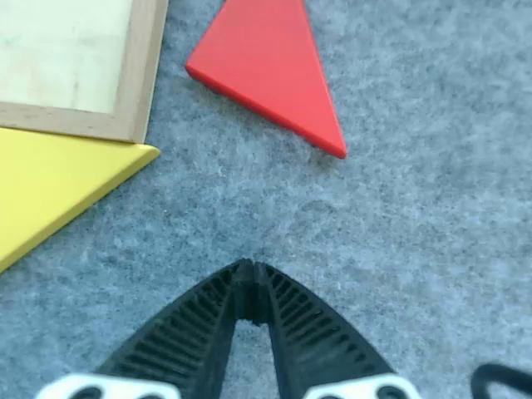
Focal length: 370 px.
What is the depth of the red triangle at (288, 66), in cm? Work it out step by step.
Real span ≈ 3.6 cm
Edge pixels: (262, 116), (310, 28)
Apparent span = √((310 − 262)² + (116 − 28)²) = 100 px
Depth = focal length × real span ÷ apparent span = 370 × 3.6 ÷ 100 = 13.3 cm
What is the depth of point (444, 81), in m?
0.139
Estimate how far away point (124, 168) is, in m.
0.132
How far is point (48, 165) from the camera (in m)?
0.133
